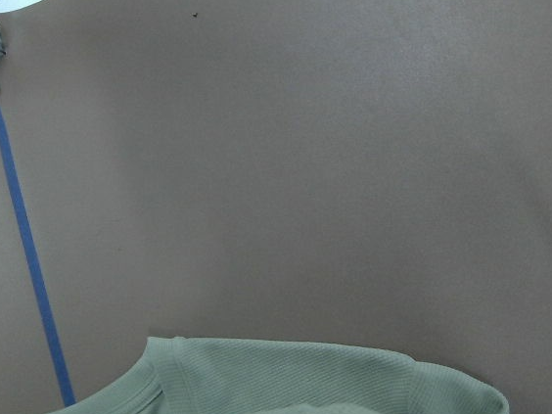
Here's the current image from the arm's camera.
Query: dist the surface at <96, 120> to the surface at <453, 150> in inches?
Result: 10.0 inches
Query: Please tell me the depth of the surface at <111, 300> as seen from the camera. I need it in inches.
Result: 12.7 inches
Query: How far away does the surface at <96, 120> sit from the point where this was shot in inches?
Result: 13.5 inches
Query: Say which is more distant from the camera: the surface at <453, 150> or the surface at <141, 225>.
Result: the surface at <141, 225>
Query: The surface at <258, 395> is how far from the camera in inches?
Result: 11.1 inches
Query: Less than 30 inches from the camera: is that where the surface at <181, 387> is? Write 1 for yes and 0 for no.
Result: 1
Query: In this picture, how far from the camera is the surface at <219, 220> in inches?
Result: 12.0 inches
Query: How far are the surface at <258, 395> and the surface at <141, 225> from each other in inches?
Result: 5.5 inches
